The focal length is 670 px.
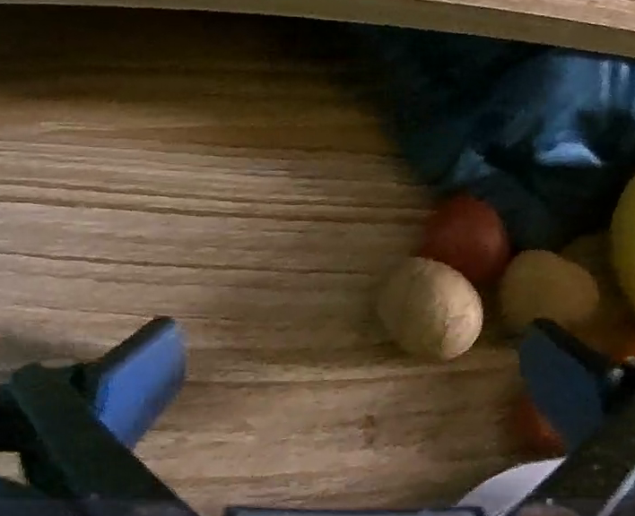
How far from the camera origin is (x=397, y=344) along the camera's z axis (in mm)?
187

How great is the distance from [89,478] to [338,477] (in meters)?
0.11

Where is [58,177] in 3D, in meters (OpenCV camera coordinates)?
(-0.079, -0.023, 0.191)

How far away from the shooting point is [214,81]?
8.32 inches

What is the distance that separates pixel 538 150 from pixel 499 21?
4.4 cm

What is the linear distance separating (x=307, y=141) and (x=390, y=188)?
0.03m

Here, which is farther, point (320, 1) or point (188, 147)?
point (188, 147)

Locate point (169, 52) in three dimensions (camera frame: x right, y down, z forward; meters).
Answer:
(-0.051, -0.069, 0.214)

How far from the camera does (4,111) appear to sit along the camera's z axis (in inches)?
7.74

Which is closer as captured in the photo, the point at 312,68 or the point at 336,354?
the point at 336,354

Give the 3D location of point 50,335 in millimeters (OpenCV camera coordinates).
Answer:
(-74, 23, 174)

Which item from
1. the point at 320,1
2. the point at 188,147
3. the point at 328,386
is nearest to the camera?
the point at 320,1

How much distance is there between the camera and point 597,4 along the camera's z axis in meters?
0.16

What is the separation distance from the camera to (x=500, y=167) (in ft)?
0.63

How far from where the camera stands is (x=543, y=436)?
6.78 inches

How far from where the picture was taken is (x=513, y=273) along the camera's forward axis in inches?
7.04

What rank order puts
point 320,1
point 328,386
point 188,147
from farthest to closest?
point 188,147
point 328,386
point 320,1

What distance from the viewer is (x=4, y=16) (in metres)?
0.21

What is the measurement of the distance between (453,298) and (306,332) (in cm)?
4.2

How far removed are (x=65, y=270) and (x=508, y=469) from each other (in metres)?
0.14

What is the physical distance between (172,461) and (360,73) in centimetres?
13.9

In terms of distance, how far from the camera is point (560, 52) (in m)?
0.17

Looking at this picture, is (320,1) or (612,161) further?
(612,161)
